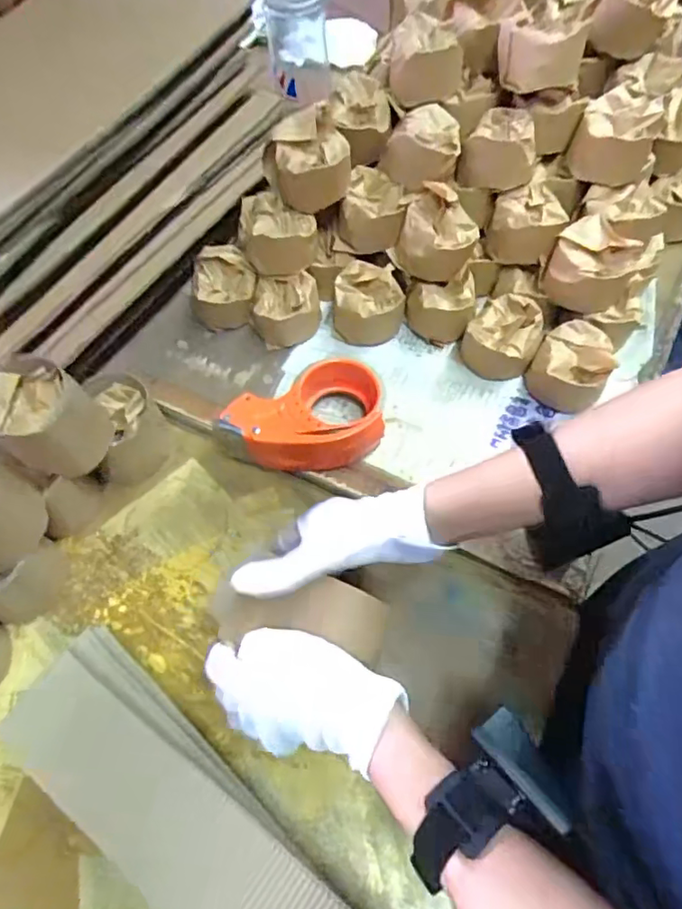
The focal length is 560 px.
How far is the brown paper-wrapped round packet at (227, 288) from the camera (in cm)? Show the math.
Edge pixels: (223, 245), (223, 331)
True span ≈ 9.6 cm
Span in the image = 331 − 245 = 86 px
Depth = focal length × true span / span in the image = 560 × 9.6 / 86 = 62.5 cm
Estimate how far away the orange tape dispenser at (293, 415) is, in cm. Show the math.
Edge pixels: (244, 452), (382, 392)
True span ≈ 14.7 cm
Span in the image = √((382 − 244)² + (452 − 392)²) = 150 px
Depth = focal length × true span / span in the image = 560 × 14.7 / 150 = 54.9 cm
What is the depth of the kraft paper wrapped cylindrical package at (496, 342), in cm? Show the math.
Edge pixels: (504, 294), (503, 381)
True span ≈ 9.0 cm
Span in the image = √((504 − 503)² + (381 − 294)²) = 87 px
Depth = focal length × true span / span in the image = 560 × 9.0 / 87 = 57.9 cm
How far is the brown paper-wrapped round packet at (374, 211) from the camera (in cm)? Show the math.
Edge pixels: (371, 167), (371, 254)
True span ≈ 9.4 cm
Span in the image = 254 − 167 = 87 px
Depth = focal length × true span / span in the image = 560 × 9.4 / 87 = 60.5 cm
